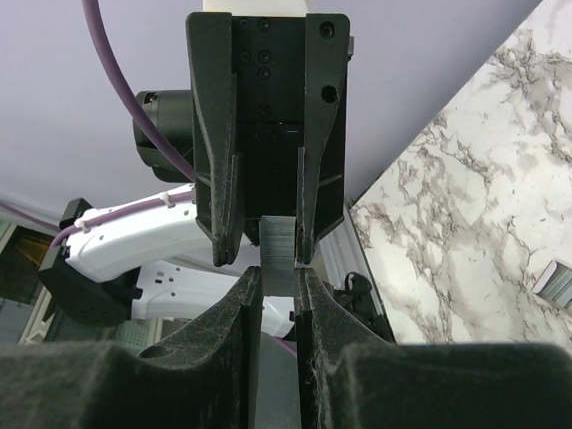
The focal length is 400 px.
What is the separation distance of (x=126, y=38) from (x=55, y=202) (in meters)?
0.336

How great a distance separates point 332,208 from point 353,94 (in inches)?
19.67

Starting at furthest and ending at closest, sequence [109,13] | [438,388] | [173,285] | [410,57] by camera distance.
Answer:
[410,57] > [109,13] > [173,285] > [438,388]

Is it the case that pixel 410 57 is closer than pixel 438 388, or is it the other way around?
pixel 438 388

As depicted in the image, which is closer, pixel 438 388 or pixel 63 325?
pixel 438 388

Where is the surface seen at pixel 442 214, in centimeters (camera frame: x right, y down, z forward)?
(22.1, 0.0, 54.9)

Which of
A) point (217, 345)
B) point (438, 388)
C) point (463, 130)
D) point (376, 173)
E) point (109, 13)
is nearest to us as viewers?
point (438, 388)

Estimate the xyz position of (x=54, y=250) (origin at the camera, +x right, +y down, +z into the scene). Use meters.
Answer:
(-0.223, 0.035, 0.382)

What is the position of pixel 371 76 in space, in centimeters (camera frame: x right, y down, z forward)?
(13.7, -22.0, 62.9)

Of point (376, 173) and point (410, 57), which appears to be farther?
point (376, 173)

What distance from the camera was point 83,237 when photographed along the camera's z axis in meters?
0.381

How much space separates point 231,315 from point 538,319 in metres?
0.406

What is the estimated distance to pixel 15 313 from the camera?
2076 millimetres

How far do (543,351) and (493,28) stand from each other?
69.9 cm

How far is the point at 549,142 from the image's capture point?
449mm

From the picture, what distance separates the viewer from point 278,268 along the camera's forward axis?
147 millimetres

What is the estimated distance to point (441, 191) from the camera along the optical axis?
1.859ft

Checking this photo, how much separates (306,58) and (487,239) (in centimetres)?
38.9

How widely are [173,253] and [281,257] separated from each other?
25.6 centimetres

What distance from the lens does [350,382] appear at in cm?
3.5

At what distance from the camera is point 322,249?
0.777m

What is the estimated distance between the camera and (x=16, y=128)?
0.620m

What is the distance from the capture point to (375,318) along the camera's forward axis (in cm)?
57.5
